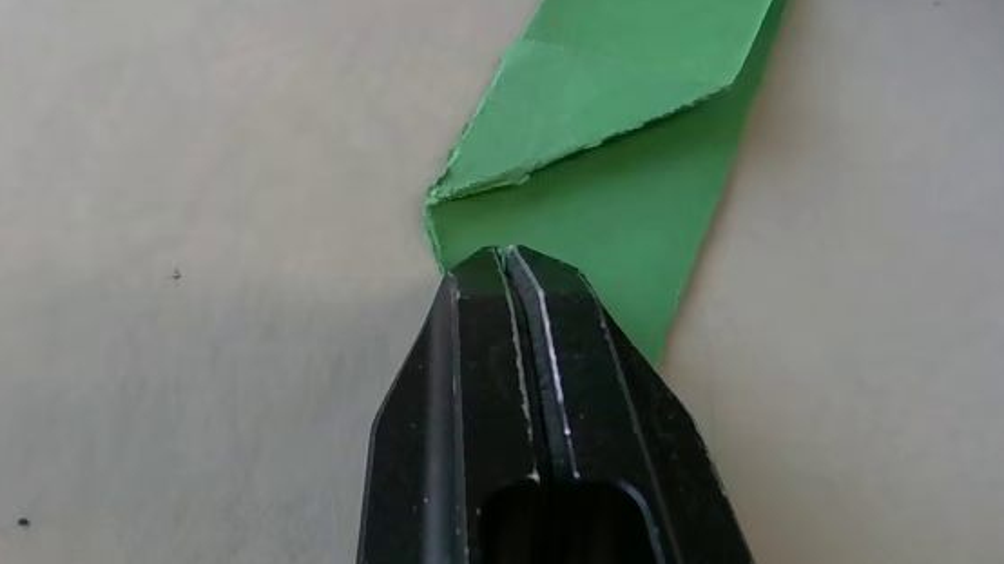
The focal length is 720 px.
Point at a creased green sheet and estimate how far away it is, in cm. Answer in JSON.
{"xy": [589, 158], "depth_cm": 10.7}
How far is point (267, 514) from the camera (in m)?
0.09
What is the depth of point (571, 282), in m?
0.08
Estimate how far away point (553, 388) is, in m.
0.07
